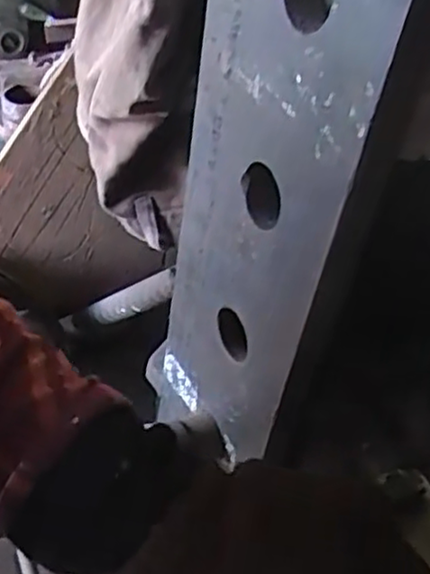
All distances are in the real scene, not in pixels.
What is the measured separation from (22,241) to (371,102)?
1.340 feet

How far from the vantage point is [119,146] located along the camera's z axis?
446 millimetres

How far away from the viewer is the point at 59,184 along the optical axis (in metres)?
0.594

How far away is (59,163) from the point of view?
0.594 metres

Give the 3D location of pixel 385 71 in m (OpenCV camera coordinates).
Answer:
(0.057, -0.073, 0.241)

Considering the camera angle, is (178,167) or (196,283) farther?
(178,167)

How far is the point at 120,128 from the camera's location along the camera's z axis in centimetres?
43.4

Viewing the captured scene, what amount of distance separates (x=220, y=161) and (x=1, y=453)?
7.17 inches

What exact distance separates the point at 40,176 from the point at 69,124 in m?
0.052

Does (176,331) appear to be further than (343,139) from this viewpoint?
Yes

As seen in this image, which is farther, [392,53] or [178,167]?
[178,167]

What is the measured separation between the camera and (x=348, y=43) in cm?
25.1

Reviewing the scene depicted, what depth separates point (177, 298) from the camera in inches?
17.88

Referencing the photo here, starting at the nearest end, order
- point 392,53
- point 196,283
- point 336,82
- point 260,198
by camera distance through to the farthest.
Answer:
point 392,53 < point 336,82 < point 260,198 < point 196,283

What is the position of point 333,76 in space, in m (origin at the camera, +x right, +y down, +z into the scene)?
(0.043, -0.078, 0.262)

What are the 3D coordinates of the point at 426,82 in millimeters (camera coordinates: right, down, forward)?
(76, -73, 257)

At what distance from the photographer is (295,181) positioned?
301 mm

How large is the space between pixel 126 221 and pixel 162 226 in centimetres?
2.8

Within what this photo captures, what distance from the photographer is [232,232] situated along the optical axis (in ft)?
1.182

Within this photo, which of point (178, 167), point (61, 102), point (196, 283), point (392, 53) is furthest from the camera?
point (61, 102)

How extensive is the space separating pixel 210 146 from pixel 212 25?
6.0cm

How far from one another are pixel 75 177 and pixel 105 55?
8.75 inches

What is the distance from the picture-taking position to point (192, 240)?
1.359 ft
